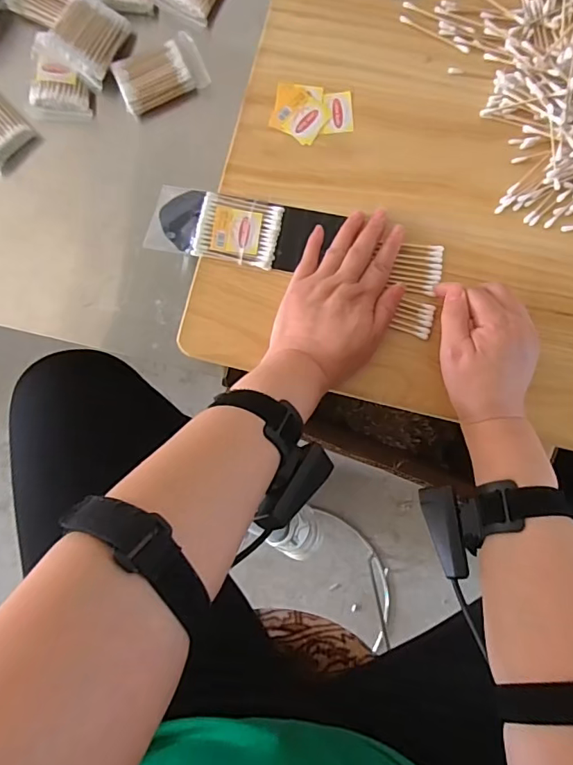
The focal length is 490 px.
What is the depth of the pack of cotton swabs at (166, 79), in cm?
50.4
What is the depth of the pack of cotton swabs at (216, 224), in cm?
45.2
